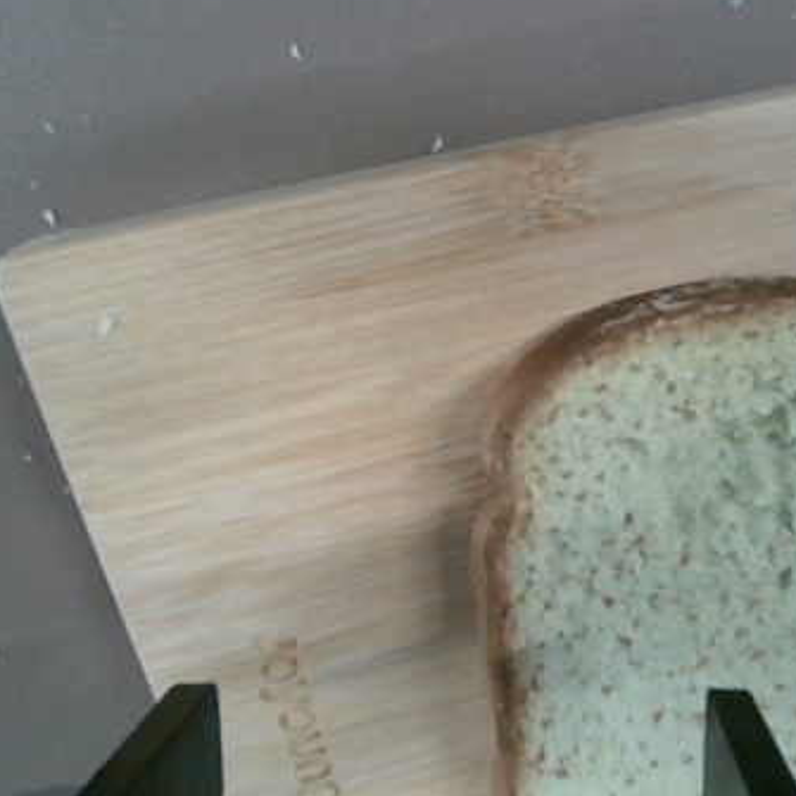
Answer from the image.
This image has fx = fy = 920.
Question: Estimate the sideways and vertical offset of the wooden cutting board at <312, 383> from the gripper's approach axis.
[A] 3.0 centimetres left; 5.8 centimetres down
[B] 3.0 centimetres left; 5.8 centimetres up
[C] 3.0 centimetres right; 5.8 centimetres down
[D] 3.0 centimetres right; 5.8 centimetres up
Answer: [B] 3.0 centimetres left; 5.8 centimetres up

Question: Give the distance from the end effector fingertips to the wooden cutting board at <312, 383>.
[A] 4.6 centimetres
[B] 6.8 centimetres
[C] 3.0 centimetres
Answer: [B] 6.8 centimetres

